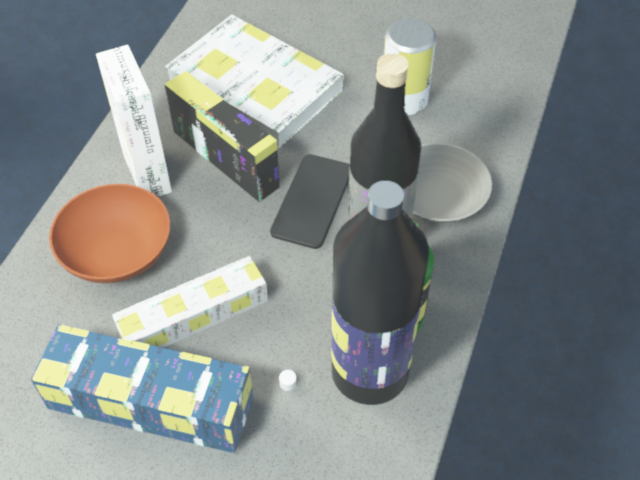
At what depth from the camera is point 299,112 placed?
3.895ft

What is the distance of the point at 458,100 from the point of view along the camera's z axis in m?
1.244

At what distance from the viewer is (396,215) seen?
2.444 ft

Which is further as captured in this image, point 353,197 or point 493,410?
point 493,410

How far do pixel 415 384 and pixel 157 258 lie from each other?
0.336 metres

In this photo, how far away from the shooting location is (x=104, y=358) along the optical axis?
920mm

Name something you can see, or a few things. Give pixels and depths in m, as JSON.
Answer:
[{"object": "can", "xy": [419, 58], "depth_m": 1.139}, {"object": "cap", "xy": [287, 380], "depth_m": 0.967}]

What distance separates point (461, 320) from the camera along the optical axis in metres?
1.029

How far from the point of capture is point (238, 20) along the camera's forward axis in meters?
1.300

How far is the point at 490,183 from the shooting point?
1.111 m

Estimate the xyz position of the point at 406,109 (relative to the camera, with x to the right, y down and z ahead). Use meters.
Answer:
(0.119, -0.180, 1.212)

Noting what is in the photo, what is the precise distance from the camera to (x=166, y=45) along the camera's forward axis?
131.4 centimetres

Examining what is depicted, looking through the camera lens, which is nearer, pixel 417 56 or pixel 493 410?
pixel 417 56

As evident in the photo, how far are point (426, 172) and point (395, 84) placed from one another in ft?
1.041

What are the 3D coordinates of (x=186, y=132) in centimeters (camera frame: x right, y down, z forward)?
(-17.9, -14.4, 117.6)

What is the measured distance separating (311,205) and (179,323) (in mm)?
242

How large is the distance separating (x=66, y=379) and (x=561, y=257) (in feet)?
4.288

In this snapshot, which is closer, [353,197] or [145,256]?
[353,197]
